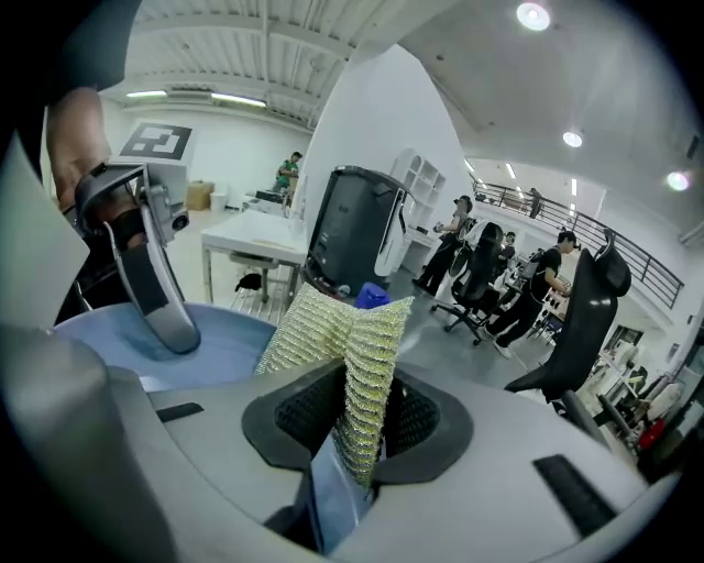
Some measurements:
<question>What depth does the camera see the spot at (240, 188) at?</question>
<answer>351.0 cm</answer>
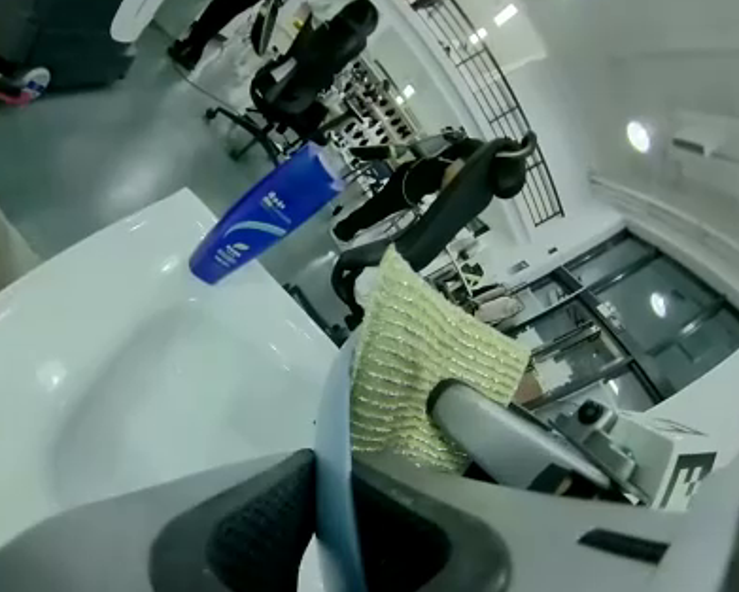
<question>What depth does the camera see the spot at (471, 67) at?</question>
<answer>451.9 cm</answer>
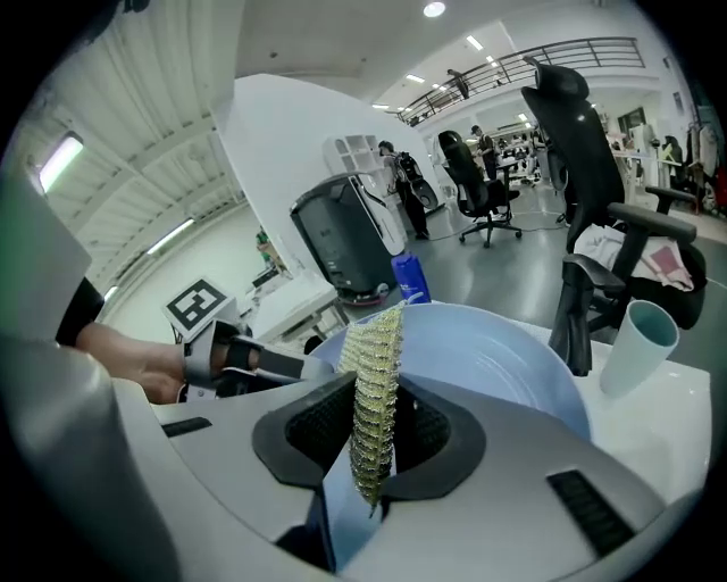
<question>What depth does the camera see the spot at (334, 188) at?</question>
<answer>109.6 cm</answer>
